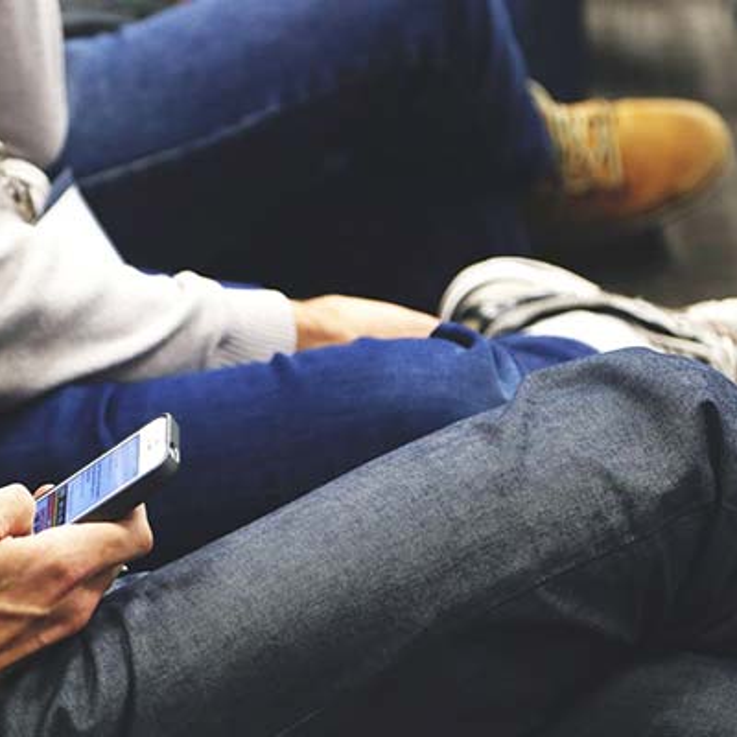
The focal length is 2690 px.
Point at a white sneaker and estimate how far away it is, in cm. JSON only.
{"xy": [702, 332], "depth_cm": 179.3}
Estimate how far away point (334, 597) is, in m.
1.416
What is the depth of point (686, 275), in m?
2.495
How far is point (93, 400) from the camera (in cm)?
164.8
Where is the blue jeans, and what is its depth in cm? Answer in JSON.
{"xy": [223, 430], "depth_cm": 161.8}
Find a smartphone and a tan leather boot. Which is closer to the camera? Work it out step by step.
Smartphone: at (113, 479), depth ≈ 143.5 cm
Tan leather boot: at (629, 161), depth ≈ 233.4 cm
Compare the depths: 143.5 < 233.4
Answer: smartphone
